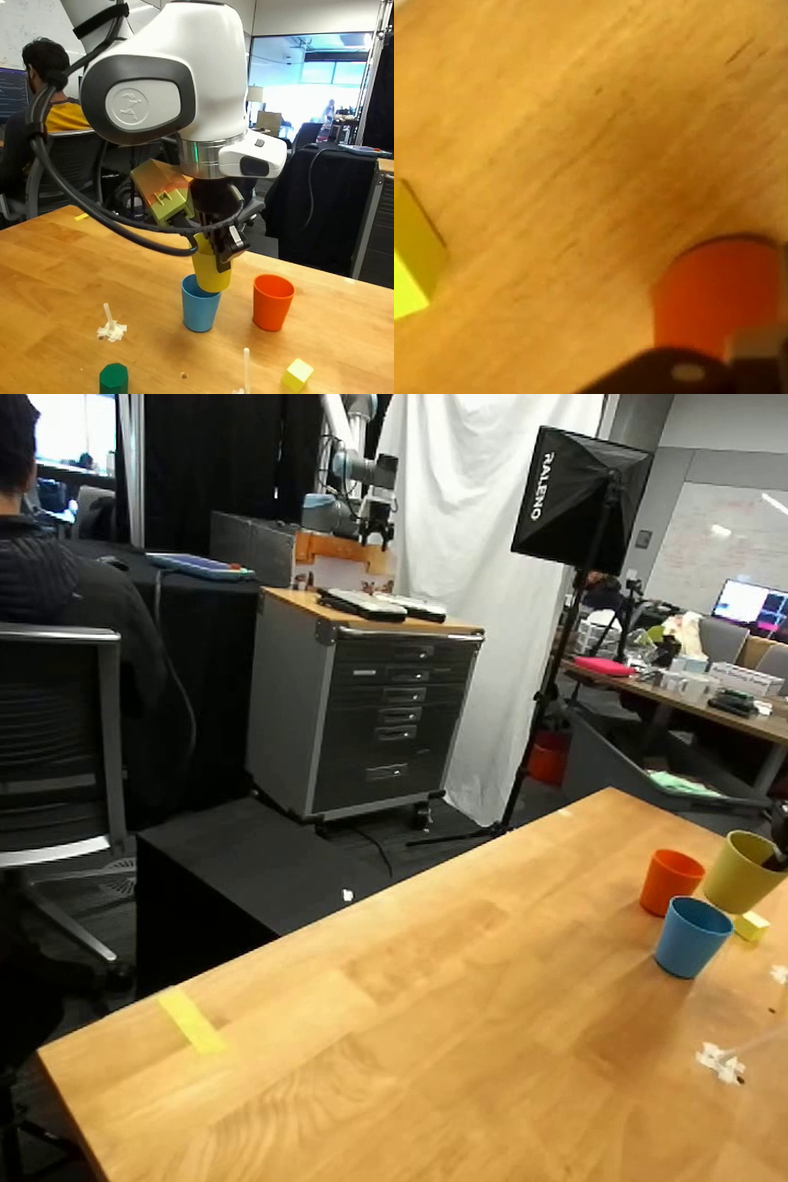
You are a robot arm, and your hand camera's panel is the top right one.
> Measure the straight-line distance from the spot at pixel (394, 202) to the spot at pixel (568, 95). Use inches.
I'd say 2.6 in.
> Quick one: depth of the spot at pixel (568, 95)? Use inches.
Depth: 12.6 in.
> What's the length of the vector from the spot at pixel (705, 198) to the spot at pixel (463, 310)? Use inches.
I get 4.0 in.
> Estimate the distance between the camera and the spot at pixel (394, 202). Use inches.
12.7 in or so.
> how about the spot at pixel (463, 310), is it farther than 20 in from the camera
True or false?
false
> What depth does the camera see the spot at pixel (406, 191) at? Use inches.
That's 13.1 in.
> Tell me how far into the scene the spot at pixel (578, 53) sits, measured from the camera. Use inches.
Approximately 12.3 in.
